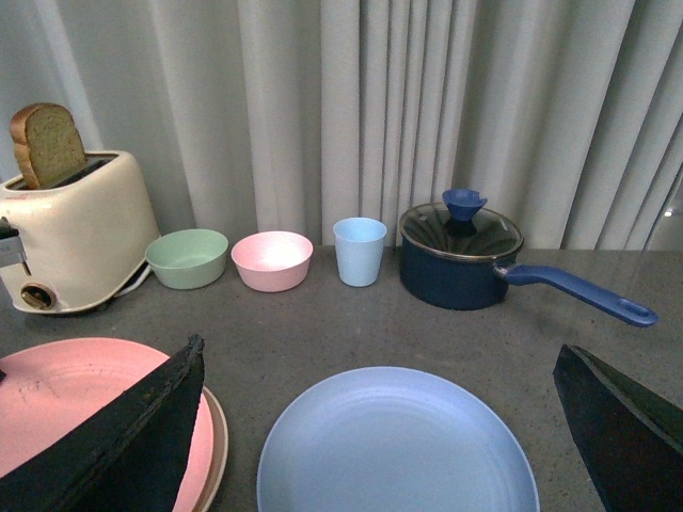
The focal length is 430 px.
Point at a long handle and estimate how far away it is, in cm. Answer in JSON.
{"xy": [603, 299], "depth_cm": 43.9}
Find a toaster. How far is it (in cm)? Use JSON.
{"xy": [77, 237], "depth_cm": 50.4}
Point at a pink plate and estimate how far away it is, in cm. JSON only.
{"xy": [58, 383], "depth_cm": 41.5}
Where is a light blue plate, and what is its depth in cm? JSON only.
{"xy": [382, 440], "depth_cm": 39.2}
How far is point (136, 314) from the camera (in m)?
0.557
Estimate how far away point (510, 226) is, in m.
0.598
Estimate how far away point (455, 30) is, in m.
0.544
